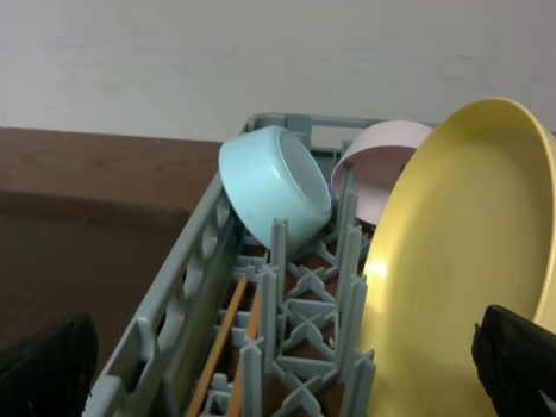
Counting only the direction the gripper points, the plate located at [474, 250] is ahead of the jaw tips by 10.8 centimetres.
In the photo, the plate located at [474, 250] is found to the right of the gripper.
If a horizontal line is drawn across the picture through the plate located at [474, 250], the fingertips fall below it.
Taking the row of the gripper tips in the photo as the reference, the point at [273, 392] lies below it.
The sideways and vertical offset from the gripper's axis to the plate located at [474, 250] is 10.5 centimetres to the right and 4.0 centimetres down.
